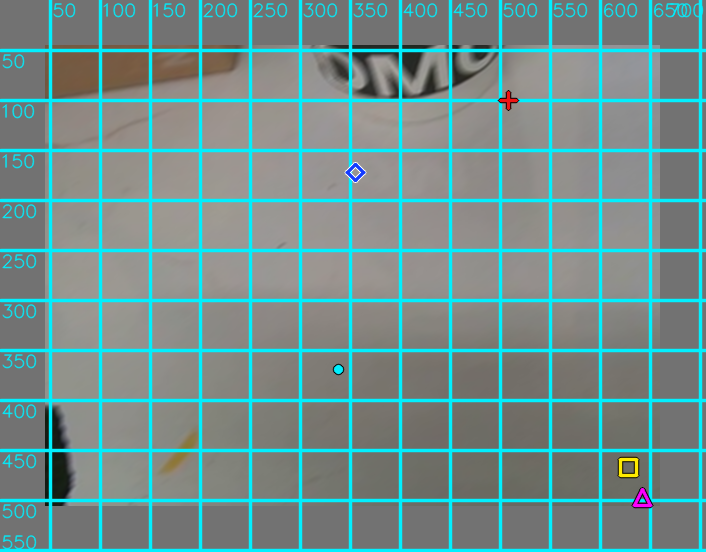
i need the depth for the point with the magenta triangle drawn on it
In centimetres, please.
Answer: roughly 15.3 cm
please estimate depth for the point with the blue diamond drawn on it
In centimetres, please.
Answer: roughly 22.0 cm
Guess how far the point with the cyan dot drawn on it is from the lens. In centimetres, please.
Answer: roughly 18.5 cm
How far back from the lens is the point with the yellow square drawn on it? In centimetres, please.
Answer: roughly 15.7 cm
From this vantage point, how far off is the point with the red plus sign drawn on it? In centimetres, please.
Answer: roughly 22.3 cm
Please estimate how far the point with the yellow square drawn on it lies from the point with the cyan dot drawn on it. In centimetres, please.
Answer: roughly 7.2 cm
